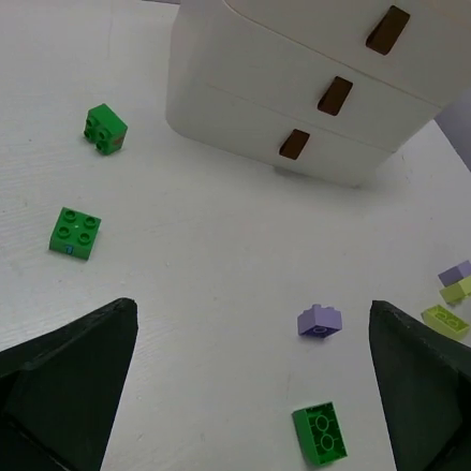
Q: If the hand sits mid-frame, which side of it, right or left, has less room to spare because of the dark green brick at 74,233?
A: left
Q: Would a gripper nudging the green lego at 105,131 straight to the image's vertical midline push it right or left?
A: right
